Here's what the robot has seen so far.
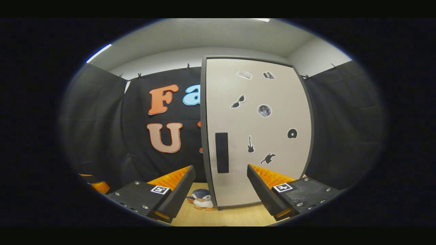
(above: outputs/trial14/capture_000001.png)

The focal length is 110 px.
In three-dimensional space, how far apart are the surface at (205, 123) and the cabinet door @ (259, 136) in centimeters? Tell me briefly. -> About 16.2 cm, straight-line.
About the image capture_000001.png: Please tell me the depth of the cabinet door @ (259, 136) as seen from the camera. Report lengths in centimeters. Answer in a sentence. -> Its depth is about 30.6 cm.
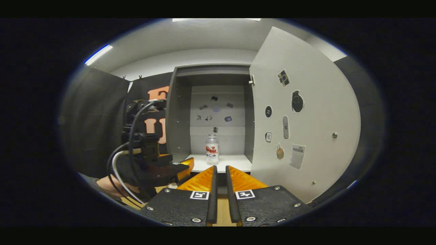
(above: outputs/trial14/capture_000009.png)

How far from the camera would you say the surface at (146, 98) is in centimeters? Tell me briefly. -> Looks like 83.1 cm.
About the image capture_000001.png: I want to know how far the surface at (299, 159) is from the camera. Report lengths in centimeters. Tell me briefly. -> Estimated at 30.4 cm.
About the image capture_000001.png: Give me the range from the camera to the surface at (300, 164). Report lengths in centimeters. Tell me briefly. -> About 30.5 cm from the camera.
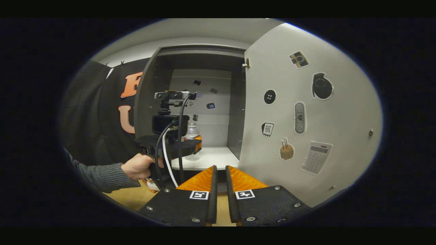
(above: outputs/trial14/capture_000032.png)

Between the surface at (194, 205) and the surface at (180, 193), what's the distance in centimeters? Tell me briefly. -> Around 1.8 cm.
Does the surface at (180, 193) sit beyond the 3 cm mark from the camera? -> yep
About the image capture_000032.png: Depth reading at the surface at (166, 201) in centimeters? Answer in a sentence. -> It's about 5.1 cm away.
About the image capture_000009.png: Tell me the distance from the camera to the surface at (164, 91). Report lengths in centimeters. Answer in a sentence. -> The camera is 88.6 cm from the surface at (164, 91).
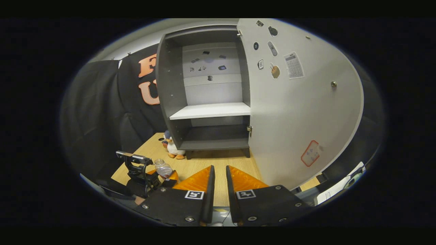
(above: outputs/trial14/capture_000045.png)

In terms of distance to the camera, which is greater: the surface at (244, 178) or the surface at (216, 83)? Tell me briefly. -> The surface at (216, 83).
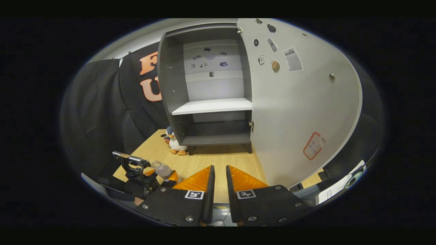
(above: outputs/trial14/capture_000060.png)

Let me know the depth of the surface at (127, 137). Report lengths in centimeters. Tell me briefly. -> 84.5 cm, roughly.
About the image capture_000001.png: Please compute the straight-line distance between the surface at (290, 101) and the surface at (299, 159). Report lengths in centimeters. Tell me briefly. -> About 24.8 cm, straight-line.
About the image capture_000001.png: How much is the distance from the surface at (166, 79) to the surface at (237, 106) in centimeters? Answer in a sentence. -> I get 85.1 cm.
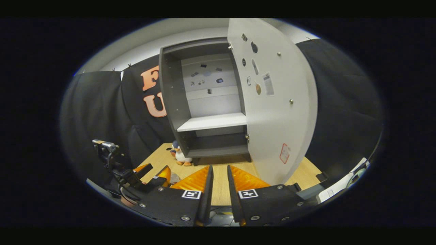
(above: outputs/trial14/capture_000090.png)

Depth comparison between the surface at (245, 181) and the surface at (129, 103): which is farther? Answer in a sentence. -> The surface at (129, 103) is more distant.
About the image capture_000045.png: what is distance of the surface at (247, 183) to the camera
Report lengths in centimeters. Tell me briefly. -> 8.9 cm or so.
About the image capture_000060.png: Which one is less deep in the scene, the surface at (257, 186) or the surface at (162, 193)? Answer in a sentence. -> The surface at (162, 193) is closer to the camera.
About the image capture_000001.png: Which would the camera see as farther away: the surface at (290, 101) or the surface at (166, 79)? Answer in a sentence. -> The surface at (166, 79) is further.
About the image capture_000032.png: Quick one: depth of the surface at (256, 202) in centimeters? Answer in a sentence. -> It's 5.2 cm away.
